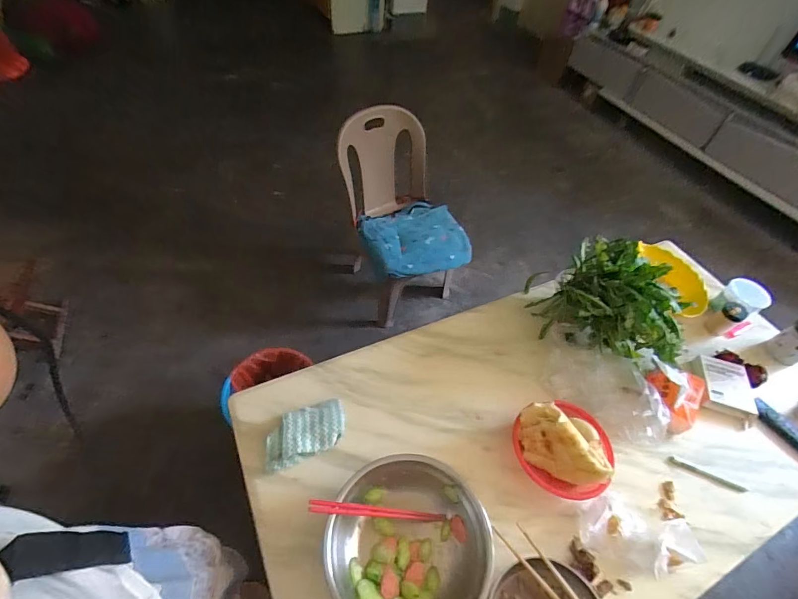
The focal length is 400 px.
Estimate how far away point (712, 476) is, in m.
0.765
